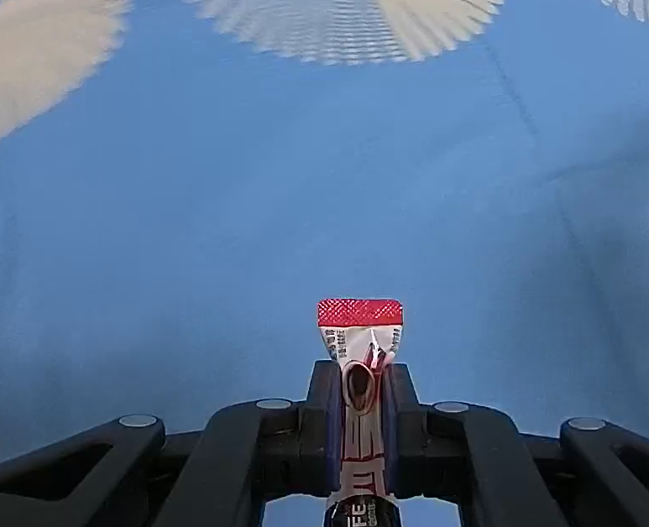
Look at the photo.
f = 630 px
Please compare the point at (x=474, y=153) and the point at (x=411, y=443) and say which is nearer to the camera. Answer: The point at (x=411, y=443).
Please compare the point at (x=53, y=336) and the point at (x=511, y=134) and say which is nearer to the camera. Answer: The point at (x=53, y=336).
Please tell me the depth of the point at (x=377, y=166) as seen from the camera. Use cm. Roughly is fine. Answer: ~36 cm.
